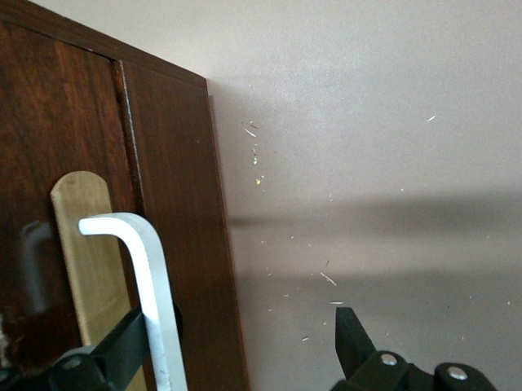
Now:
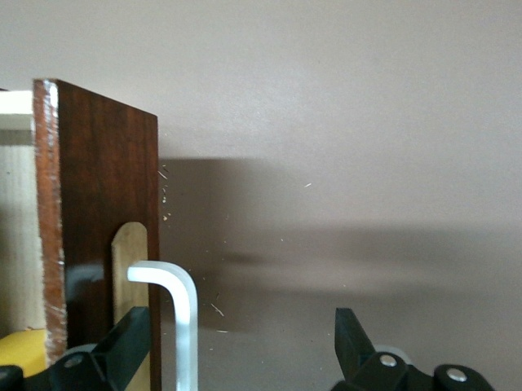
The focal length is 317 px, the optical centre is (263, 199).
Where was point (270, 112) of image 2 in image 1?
[375, 36]
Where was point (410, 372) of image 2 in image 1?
on the gripper
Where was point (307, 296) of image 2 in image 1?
[440, 254]
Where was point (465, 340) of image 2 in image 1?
out of view
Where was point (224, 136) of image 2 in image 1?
[320, 76]
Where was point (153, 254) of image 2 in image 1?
moved
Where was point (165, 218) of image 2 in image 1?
[258, 182]
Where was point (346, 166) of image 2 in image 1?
[482, 87]
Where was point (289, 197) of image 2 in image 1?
[408, 137]
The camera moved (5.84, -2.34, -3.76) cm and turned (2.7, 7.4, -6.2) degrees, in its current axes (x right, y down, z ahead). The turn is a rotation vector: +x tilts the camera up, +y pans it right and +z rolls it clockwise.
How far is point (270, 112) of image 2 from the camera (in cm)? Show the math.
In image 1: (375, 36)
Lens distortion: small
Without the rotation = (375, 36) rotated by (-2.7, -7.4, 6.2) degrees = (344, 70)
Parallax in x = 344 - 270 = 74 px
Pixels from centre = 344 - 263 = 81 px
Depth = (focal length * move right - pixels from centre * move ahead) / parallax = (317 * 5.84 - 81 * (-3.76)) / 74 = (1851.28 - (-304.56)) / 74 = 2155.84 / 74 = 29.1 cm
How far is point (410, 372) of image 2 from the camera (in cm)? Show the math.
In image 1: it moves with the camera, so can't triangulate
Estimated depth ~ 10.2 cm
